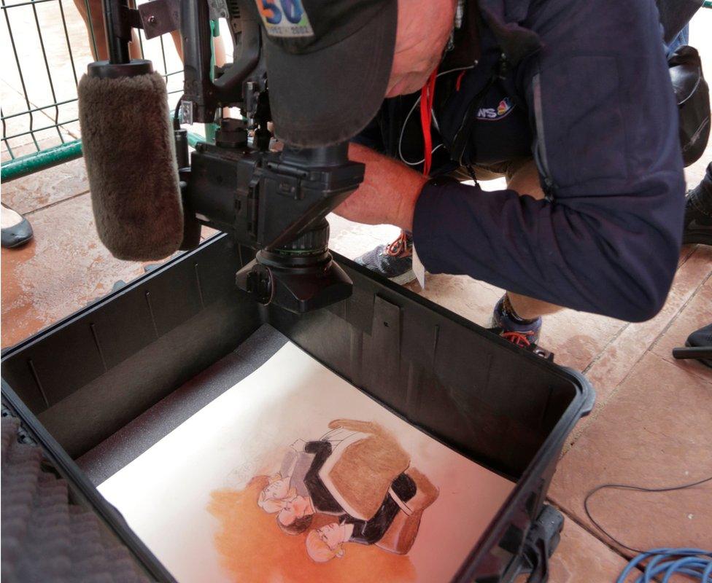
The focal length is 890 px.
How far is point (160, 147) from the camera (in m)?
0.902
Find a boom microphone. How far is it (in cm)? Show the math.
Position in the image: (131, 160)
Opposite edges: (115, 64), (147, 259)
Size in the image = √((147 − 115)² + (259 − 64)²) = 198 px
Actual size ≈ 20.0 cm
Depth = focal length × actual size ÷ size in the image = 890 × 20.0 ÷ 198 = 89.9 cm
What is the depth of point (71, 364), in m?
1.054
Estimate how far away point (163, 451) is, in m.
1.128
